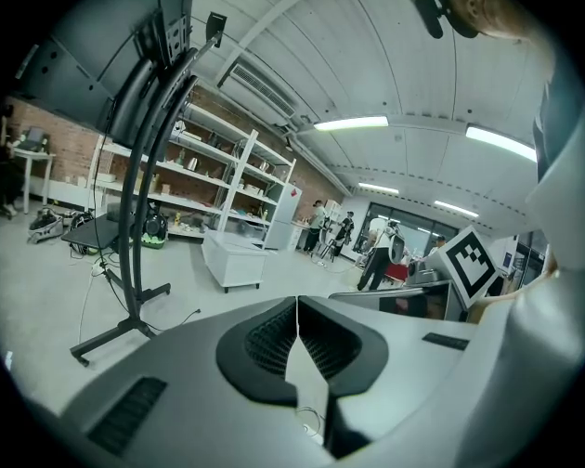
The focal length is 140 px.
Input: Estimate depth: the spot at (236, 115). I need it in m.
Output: 2.094
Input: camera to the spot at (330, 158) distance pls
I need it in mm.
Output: 3893
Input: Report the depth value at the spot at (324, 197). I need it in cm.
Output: 497.1
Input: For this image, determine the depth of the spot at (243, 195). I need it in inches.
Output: 113.4
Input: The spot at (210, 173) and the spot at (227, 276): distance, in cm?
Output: 204.4
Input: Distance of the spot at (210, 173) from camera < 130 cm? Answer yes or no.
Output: no
